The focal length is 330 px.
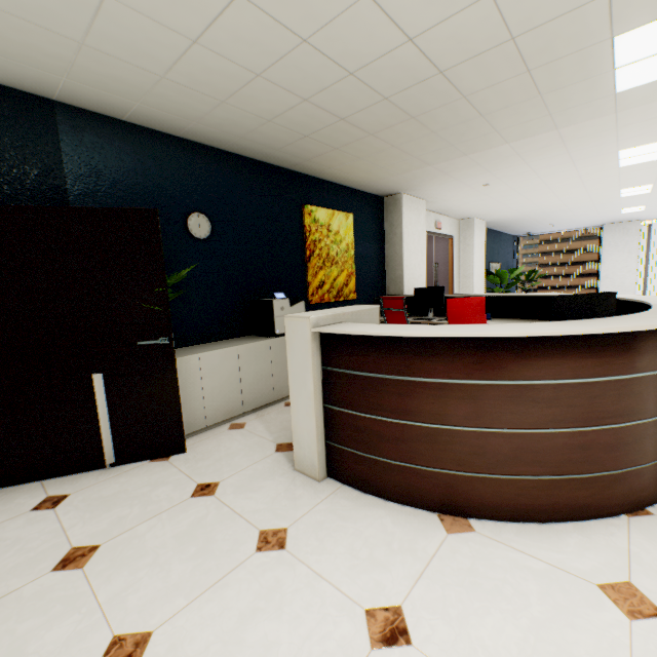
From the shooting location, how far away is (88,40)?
207 centimetres

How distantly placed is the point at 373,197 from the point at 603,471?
5.40 metres

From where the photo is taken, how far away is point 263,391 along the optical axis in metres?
3.81

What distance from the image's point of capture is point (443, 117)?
10.8ft

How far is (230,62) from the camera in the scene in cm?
233

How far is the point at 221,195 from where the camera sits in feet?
12.6

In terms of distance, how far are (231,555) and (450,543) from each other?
46.3 inches

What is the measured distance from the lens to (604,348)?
5.73ft

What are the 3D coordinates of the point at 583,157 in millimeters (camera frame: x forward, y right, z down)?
(4680, 3634, -2435)

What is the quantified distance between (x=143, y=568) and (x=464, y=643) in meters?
1.55

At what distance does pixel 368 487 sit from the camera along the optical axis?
7.23ft

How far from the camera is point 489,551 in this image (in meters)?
1.70

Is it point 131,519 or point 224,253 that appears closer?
point 131,519

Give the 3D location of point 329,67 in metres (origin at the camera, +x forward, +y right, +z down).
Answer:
(2.44, 0.00, -1.94)

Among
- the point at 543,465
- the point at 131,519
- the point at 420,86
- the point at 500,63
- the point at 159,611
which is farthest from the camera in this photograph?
the point at 420,86

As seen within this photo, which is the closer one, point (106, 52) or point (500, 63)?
point (106, 52)

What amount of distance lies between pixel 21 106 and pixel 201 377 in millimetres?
2570

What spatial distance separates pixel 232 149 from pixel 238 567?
3.97m

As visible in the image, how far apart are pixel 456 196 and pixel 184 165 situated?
521 centimetres

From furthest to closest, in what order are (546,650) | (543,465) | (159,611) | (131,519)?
1. (131,519)
2. (543,465)
3. (159,611)
4. (546,650)

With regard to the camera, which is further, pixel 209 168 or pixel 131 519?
pixel 209 168

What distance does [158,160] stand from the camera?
330 centimetres

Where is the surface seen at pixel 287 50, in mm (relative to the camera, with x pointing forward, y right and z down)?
(2246, -277, -1899)
